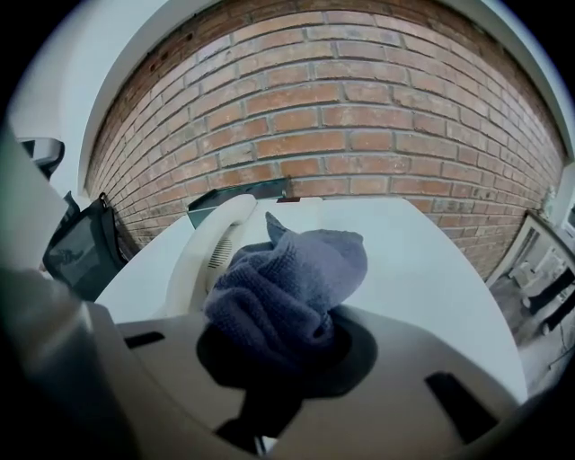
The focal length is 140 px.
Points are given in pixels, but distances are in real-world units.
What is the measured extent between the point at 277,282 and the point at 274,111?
0.378 metres

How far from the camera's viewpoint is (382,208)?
300 millimetres

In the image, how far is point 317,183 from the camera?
0.359 meters

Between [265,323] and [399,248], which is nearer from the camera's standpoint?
[265,323]

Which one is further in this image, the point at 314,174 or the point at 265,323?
the point at 314,174

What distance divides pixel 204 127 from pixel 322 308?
0.501 meters

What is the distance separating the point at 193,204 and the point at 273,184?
0.689 feet

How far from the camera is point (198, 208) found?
283 mm

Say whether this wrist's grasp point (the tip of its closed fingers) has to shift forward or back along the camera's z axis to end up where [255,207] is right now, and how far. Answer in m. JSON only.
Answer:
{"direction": "forward", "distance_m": 0.112}

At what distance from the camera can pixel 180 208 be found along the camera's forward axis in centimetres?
49.3

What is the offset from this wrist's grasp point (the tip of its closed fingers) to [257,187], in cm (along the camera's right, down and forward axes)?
(-8.0, -16.7, 24.0)

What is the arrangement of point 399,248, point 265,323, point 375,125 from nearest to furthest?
point 265,323 → point 399,248 → point 375,125

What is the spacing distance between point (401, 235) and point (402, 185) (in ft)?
0.653

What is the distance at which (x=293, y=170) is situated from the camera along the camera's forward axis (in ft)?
1.144

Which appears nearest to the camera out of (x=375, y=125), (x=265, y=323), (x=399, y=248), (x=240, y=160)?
(x=265, y=323)

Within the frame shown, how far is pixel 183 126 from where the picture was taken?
11.93 inches

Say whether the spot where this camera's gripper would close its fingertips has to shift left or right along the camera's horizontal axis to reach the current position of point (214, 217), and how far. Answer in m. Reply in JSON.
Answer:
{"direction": "left", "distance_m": 0.093}

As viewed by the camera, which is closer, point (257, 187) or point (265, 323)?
point (265, 323)

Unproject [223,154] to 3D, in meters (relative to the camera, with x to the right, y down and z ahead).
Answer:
(-0.198, -0.223, 0.349)

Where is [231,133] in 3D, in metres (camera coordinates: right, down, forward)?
(-0.162, -0.268, 0.312)

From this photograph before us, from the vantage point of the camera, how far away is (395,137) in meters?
0.249

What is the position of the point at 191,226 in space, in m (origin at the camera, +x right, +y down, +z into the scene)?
(-0.321, -0.011, 0.387)

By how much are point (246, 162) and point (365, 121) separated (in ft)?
1.074

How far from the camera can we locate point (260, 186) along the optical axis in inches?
13.68

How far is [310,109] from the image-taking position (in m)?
0.256

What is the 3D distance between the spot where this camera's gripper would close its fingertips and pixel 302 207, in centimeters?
12.4
